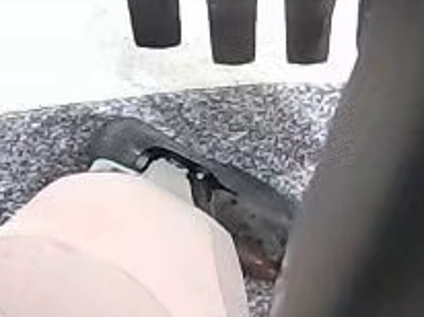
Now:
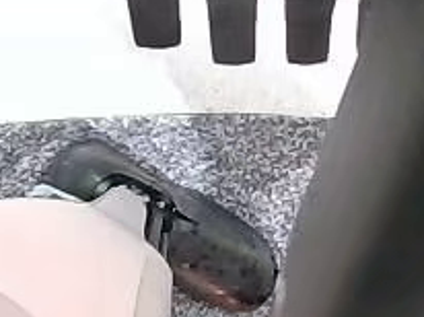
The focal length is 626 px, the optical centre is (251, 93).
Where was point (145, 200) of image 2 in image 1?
[184, 172]
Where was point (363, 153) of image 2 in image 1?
on the gripper
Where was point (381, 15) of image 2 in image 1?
on the gripper
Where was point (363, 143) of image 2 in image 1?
on the gripper
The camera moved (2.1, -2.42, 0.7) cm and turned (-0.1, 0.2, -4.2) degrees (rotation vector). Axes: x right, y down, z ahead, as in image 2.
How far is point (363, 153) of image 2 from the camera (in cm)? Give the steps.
Same point in image 1: it moves with the camera, so can't triangulate
Estimated depth ≈ 7.1 cm
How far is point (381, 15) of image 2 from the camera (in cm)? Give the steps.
Same point in image 1: it moves with the camera, so can't triangulate
Estimated depth ≈ 7.0 cm
